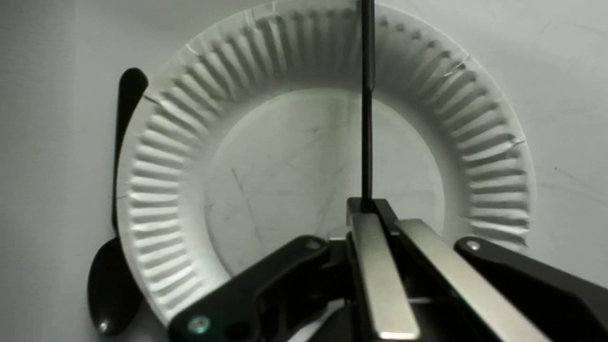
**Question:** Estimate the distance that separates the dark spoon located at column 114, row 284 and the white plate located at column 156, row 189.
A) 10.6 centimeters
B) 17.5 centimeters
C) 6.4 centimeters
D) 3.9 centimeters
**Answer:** C

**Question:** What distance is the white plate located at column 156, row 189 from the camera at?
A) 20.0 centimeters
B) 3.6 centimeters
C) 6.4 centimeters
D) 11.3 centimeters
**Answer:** A

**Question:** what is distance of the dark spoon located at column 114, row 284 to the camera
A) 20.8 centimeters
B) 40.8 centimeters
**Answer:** A

